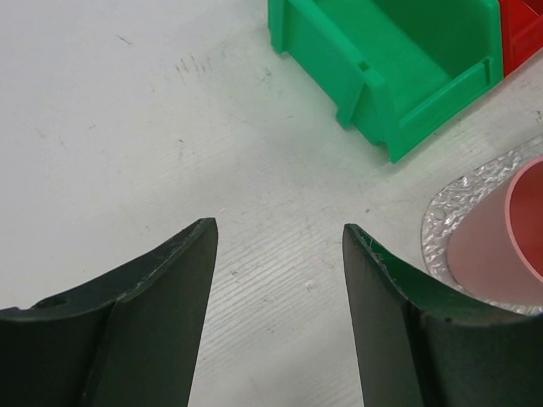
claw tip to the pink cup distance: 214 millimeters
